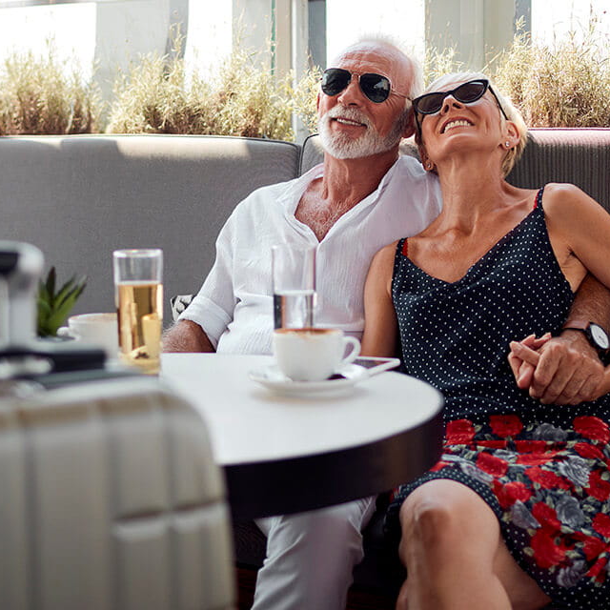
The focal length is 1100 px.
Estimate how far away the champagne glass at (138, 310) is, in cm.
137.5
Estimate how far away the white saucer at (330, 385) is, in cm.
133.0
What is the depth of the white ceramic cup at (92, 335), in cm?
141.1
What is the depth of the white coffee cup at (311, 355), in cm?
132.3
